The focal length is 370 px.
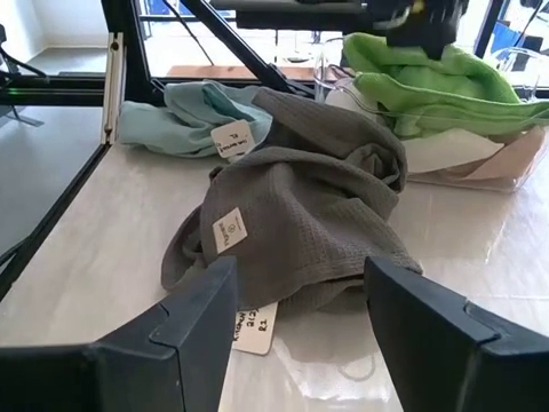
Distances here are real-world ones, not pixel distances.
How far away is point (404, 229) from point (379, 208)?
2.61 inches

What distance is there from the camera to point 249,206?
0.29 metres

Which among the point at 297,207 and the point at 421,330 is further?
the point at 297,207

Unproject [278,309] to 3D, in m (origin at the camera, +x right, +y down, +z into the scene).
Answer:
(0.003, 0.079, 0.284)

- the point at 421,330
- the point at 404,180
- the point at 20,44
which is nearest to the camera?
the point at 421,330

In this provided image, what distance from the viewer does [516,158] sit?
15.03 inches

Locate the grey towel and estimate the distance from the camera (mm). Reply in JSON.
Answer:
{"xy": [291, 218], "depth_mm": 265}

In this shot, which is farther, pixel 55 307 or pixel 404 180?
pixel 404 180

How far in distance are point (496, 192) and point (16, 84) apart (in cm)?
68.4

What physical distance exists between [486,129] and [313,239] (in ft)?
0.78

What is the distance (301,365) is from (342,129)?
0.20m

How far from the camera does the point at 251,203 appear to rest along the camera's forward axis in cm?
28.7

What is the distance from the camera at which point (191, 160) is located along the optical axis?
44.0cm

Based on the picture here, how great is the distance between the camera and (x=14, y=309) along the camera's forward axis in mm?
280

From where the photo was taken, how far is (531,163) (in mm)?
394

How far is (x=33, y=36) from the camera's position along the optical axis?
3.00 meters

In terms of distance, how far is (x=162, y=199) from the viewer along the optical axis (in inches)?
15.14

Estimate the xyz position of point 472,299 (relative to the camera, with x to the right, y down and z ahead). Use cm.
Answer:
(15.7, 7.4, 29.5)
